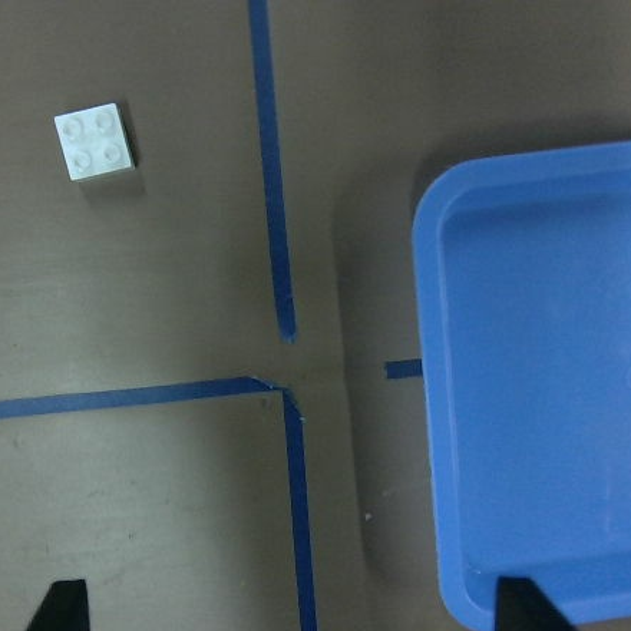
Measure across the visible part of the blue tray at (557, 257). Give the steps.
Actual size ≈ 24.0 cm
Edges: (552, 151), (588, 620)
Apparent size = √((588 - 552)² + (620 - 151)²) = 470 px
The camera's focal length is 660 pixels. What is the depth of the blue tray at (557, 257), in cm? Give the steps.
Depth = focal length × actual size / apparent size = 660 × 24.0 / 470 = 33.7 cm
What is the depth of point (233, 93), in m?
0.318
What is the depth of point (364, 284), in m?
0.335
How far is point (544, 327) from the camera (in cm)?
33.8
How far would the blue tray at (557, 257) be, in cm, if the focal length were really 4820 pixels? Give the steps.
Depth = focal length × actual size / apparent size = 4820 × 24.0 / 470 = 246.1 cm
